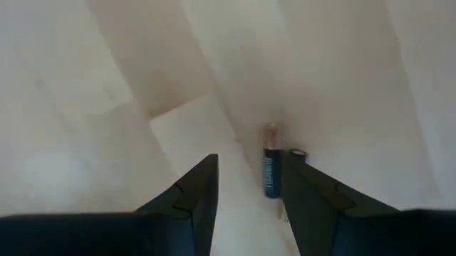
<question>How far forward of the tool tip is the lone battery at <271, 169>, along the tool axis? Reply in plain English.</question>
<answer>Along the tool axis, the lone battery at <271, 169> sits beyond the tool tip by 0.029 metres.</answer>
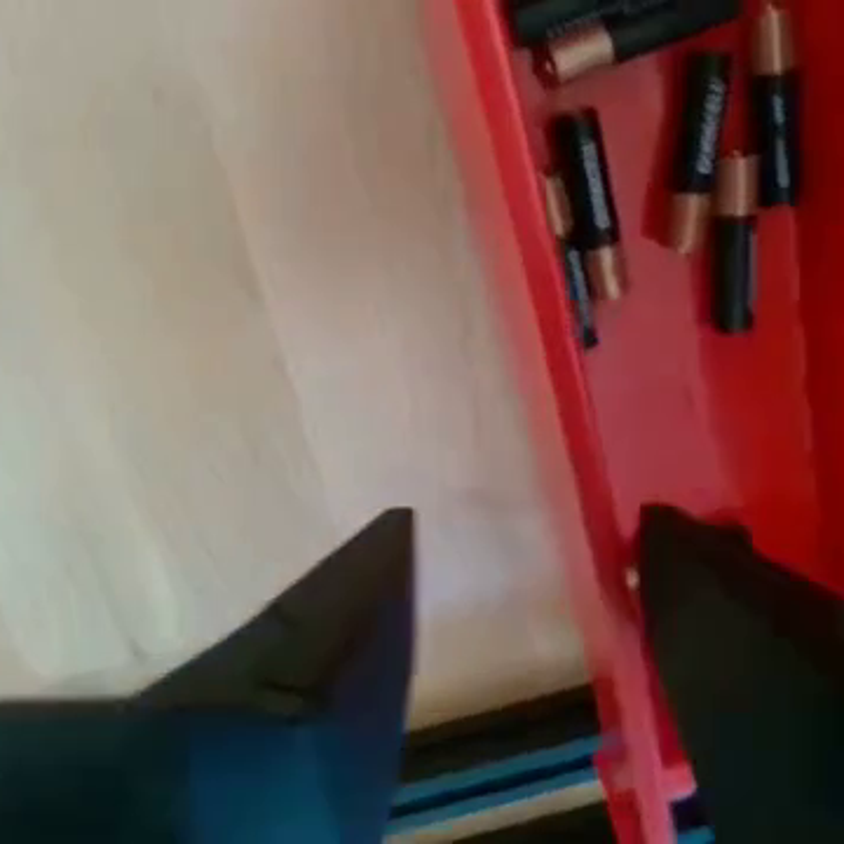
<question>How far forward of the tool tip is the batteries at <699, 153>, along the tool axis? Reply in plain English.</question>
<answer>Along the tool axis, the batteries at <699, 153> sits beyond the tool tip by 0.090 metres.</answer>
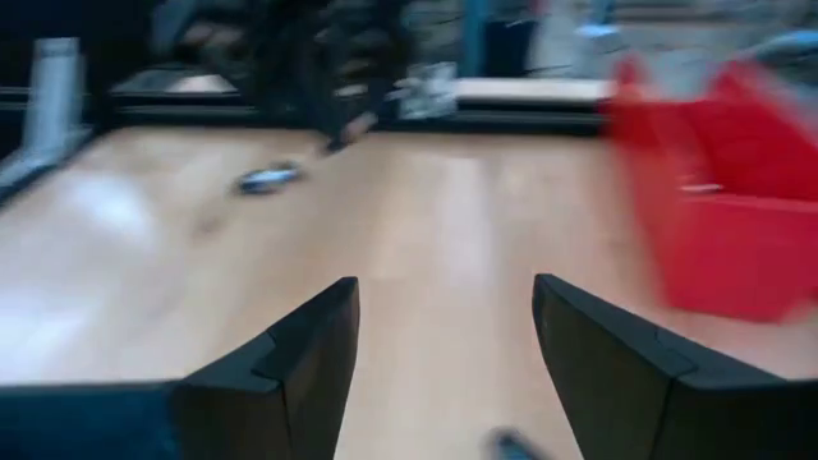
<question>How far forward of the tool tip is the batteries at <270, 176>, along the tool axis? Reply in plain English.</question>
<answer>Along the tool axis, the batteries at <270, 176> sits beyond the tool tip by 0.314 metres.</answer>
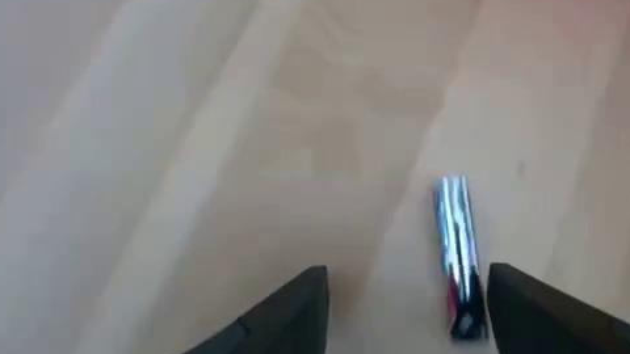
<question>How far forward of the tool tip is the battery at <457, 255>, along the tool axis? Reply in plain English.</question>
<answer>Along the tool axis, the battery at <457, 255> sits beyond the tool tip by 0.012 metres.</answer>
